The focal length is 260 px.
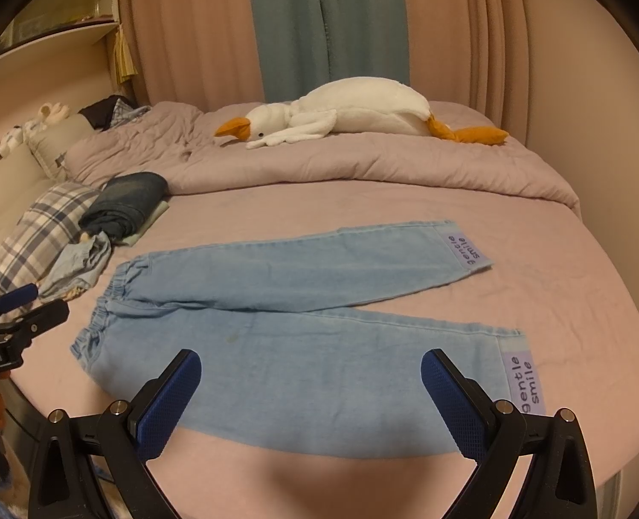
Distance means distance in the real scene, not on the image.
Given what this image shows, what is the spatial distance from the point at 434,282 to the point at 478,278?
0.255ft

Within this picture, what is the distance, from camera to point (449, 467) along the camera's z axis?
15.7 cm

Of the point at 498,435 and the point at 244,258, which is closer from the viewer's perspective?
the point at 498,435

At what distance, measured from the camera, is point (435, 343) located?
259mm

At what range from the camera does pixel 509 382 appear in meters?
0.20

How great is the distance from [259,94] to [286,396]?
1.42 meters

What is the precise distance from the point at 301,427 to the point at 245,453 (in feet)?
0.20

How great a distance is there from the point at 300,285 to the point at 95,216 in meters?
0.56

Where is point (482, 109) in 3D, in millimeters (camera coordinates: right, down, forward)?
(862, -807, 1013)

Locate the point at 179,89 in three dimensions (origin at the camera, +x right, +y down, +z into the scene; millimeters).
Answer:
(-792, -993, 1102)

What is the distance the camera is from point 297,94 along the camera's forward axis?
44.85 inches

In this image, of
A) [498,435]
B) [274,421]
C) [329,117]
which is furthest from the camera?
[329,117]

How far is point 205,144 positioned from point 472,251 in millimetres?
904

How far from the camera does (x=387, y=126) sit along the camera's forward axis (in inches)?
25.67

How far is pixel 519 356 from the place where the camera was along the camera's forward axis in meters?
0.23

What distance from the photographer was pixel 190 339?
0.29 metres

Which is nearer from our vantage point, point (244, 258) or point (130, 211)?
point (244, 258)

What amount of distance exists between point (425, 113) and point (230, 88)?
3.518ft

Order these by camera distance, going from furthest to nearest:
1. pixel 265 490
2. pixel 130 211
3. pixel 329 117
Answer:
1. pixel 329 117
2. pixel 130 211
3. pixel 265 490

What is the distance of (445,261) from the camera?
35.5 cm

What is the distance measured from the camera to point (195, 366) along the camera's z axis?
3.78 inches

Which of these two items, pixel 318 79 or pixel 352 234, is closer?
pixel 352 234

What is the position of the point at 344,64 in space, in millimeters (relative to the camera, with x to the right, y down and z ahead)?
(123, -947, 1001)
